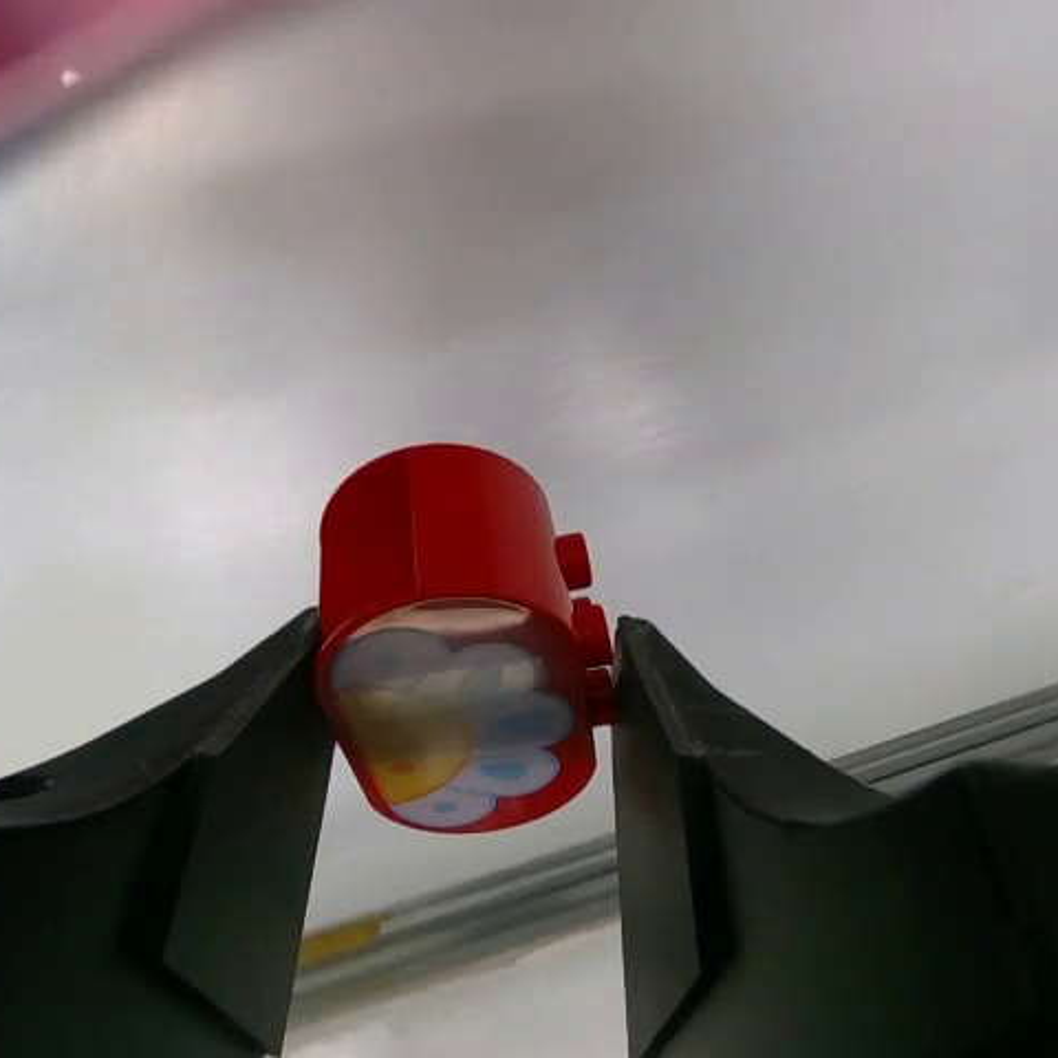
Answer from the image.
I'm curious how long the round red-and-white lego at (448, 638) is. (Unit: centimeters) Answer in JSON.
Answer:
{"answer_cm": 6.6}
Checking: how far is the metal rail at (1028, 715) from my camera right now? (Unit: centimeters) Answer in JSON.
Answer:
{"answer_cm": 35.6}
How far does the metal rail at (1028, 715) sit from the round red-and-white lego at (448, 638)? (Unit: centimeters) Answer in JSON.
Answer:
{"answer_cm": 33.2}
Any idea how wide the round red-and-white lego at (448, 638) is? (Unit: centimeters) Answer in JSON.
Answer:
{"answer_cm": 4.2}
